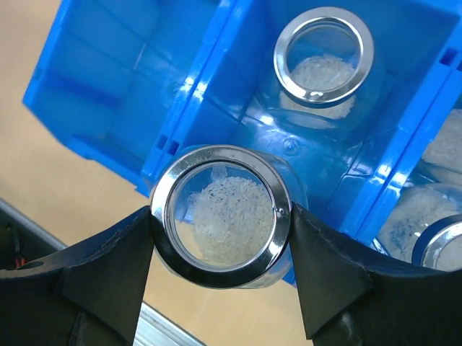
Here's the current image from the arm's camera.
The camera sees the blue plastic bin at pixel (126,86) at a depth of 13.8 inches.
